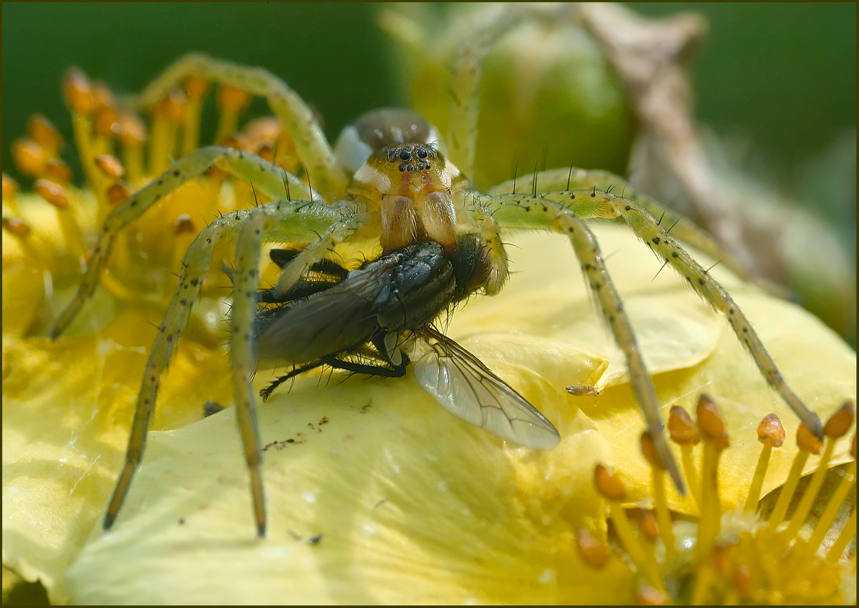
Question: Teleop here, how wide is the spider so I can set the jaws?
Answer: 0.023 meters.

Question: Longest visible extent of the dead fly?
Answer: 0.011 meters.

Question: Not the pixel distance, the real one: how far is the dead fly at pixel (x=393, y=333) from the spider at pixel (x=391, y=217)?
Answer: 0.006 meters.

